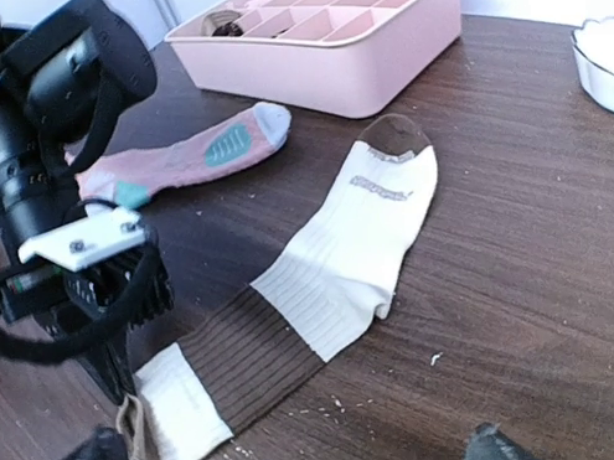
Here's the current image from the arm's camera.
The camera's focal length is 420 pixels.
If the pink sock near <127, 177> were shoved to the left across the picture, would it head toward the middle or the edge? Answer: The edge.
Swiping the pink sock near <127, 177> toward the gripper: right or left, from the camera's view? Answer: Right.
